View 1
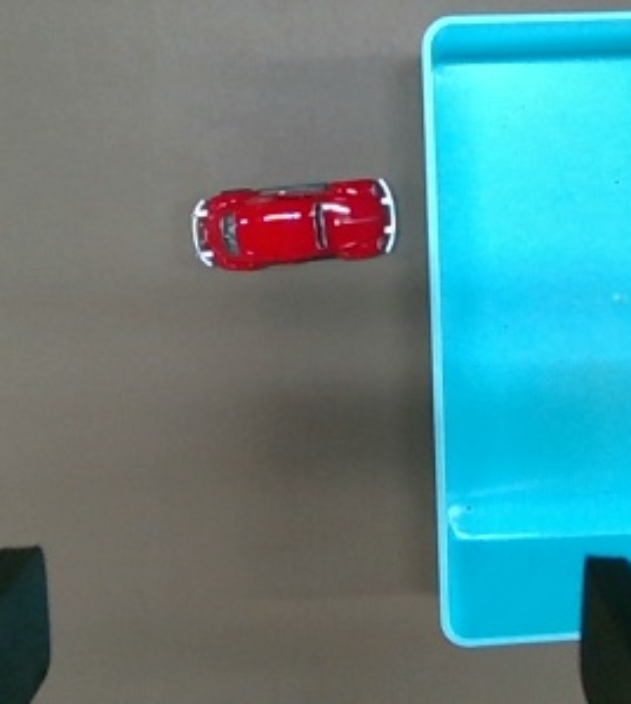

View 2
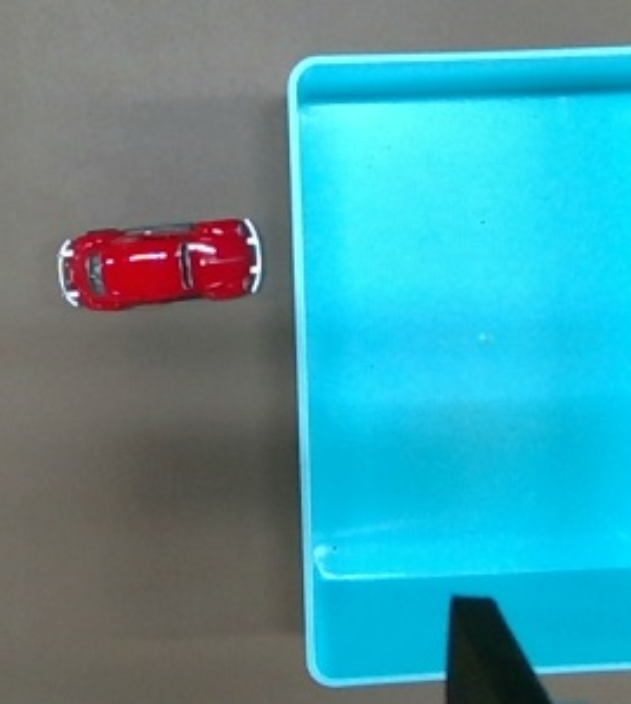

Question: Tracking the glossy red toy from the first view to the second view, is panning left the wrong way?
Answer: no

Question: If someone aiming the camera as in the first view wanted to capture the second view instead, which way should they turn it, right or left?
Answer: right

